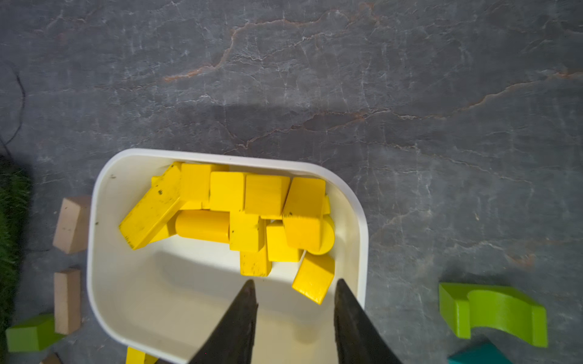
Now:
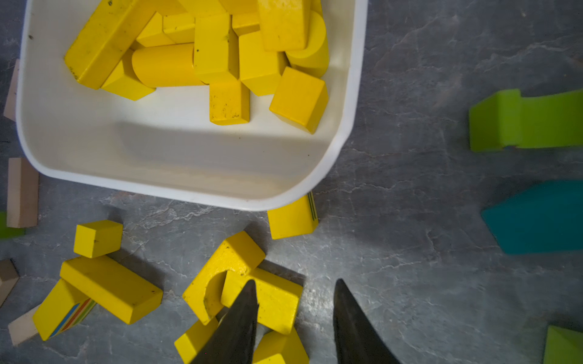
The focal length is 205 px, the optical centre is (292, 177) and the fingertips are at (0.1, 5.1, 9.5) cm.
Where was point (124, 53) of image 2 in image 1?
[169, 220]
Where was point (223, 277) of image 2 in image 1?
out of view
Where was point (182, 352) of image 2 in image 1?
out of view
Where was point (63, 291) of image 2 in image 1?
out of view
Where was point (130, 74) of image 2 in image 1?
[173, 232]
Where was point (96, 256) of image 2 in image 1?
out of view
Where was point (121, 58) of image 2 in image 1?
[166, 223]
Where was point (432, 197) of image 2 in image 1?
[413, 343]
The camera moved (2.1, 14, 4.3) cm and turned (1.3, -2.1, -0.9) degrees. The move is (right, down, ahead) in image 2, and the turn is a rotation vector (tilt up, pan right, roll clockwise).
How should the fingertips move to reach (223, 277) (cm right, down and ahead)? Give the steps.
Same point in image 1: out of view, so can't triangulate
Depth ≈ 16.2 cm
Right of the camera ≈ -5.4 cm
Down from the camera ≈ 7.4 cm
From the fingertips = (right, down, depth) - fingertips = (-5.4, 7.4, 16.2) - (0.1, 5.1, 9.5) = (-5.5, 2.3, 6.7) cm
If I closed now, would that point be between the fingertips? no
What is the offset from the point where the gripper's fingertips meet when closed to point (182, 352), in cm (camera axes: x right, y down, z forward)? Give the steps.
Same point in image 1: out of view, so can't triangulate
Depth ≈ 15.4 cm
Right of the camera ≈ -8.3 cm
Down from the camera ≈ 12.4 cm
From the fingertips = (right, down, depth) - fingertips = (-8.3, 12.4, 15.4) - (0.1, 5.1, 9.5) = (-8.4, 7.3, 5.9) cm
If I closed now, would that point be between the fingertips? no
